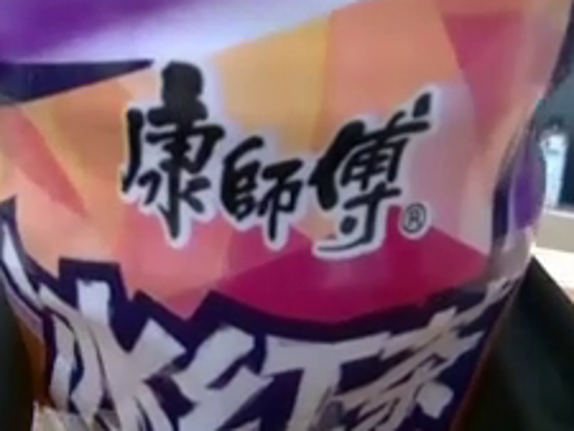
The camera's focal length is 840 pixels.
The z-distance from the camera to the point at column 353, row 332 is 78 mm.
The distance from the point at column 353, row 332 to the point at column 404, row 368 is 9 mm.
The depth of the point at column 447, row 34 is 65 mm.
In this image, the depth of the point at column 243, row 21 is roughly 62 mm.
